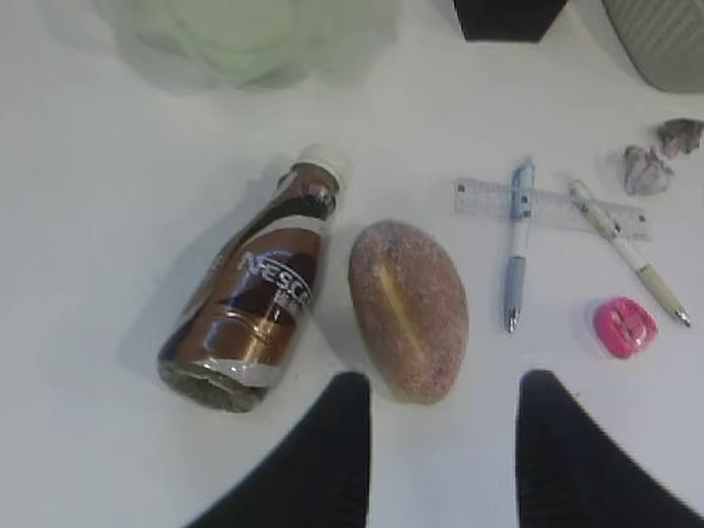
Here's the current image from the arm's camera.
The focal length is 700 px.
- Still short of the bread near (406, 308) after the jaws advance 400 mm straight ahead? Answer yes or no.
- no
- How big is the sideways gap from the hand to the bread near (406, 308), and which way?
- The arm's lateral step to align the jaws with the bread near (406, 308) is 18 mm left.
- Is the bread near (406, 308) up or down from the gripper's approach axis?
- To aim directly at the bread near (406, 308), the end effector must shift, in its own frame, down.
